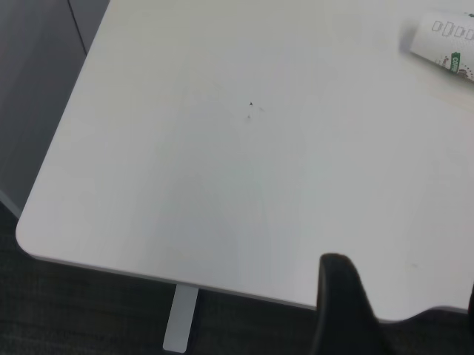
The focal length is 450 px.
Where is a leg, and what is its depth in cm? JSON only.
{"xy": [180, 319], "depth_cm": 111.4}
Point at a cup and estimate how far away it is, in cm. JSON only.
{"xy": [445, 50], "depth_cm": 58.3}
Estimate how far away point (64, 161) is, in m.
0.530
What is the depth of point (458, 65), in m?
0.576
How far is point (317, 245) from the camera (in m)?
0.494
